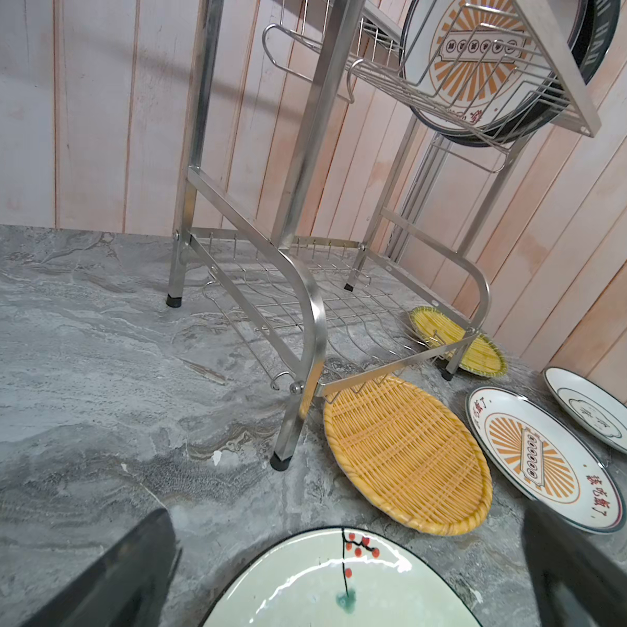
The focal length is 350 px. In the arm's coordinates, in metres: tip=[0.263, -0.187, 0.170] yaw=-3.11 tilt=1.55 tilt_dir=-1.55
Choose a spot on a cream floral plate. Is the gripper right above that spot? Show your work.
Cream floral plate: pixel (333, 587)
Spot straight below the gripper: below the picture
Error right in the picture ≈ 0.046 m
Error up in the picture ≈ 0.067 m
Picture right, in the arm's axes = (cos(yaw), sin(yaw)) = (cos(-3.11), sin(-3.11)) = (-1.000, -0.032)
Picture up, in the arm's axes = (-sin(yaw), cos(yaw)) = (0.032, -1.000)
Move = error right × picture right + error up × picture up = 0.046 × (-1.000, -0.032) + 0.067 × (0.032, -1.000) = (-0.044, -0.068) m
Goal = tip + move = (0.263, -0.187) + (-0.044, -0.068) = (0.219, -0.255) m
Length of the move = √((-0.044)² + (-0.068)²) = 0.081 m
Lined up (within 0.02 m)? 0.081 ≥ 0.02, so no
